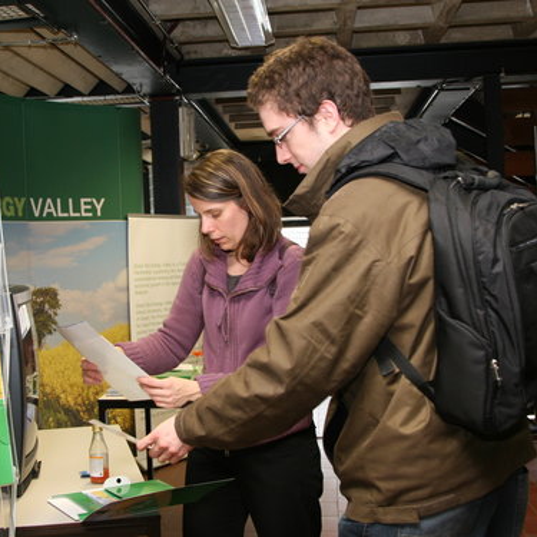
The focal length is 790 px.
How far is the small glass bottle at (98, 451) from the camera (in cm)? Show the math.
Edges: (99, 426), (98, 484)
Actual size ≈ 16.1 cm
Apparent size = √((99 − 98)² + (484 − 426)²) = 58 px
Depth = focal length × actual size ÷ apparent size = 790 × 16.1 ÷ 58 = 219.3 cm
